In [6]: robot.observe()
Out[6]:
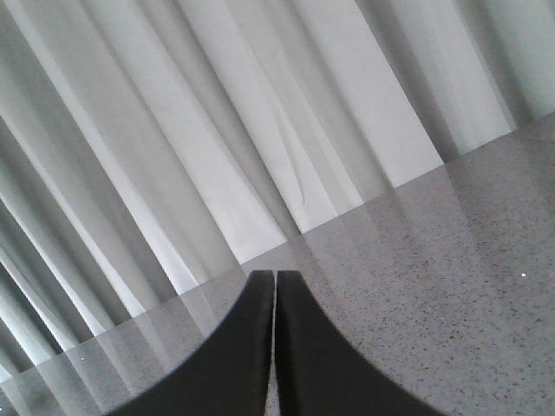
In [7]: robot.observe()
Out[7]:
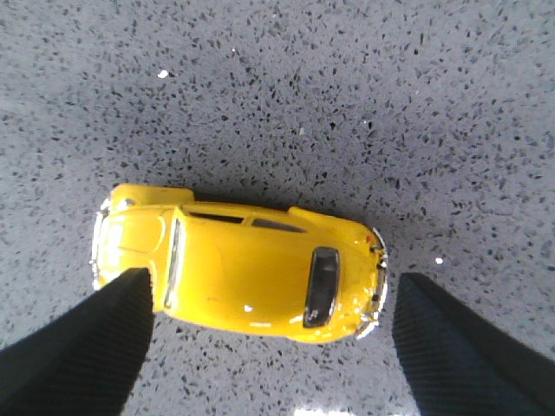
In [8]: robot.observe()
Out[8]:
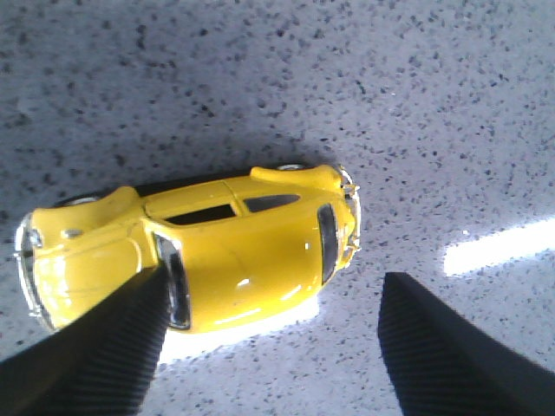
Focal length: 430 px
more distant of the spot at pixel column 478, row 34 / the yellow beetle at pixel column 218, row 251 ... spot at pixel column 478, row 34
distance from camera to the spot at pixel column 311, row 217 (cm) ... 12.6
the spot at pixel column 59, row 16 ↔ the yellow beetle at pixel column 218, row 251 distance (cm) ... 8.1
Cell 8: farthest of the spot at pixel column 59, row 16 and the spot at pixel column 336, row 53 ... spot at pixel column 336, row 53
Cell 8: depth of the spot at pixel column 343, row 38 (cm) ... 15.4
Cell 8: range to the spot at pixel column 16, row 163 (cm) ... 12.6
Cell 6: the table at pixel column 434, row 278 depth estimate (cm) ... 41.2
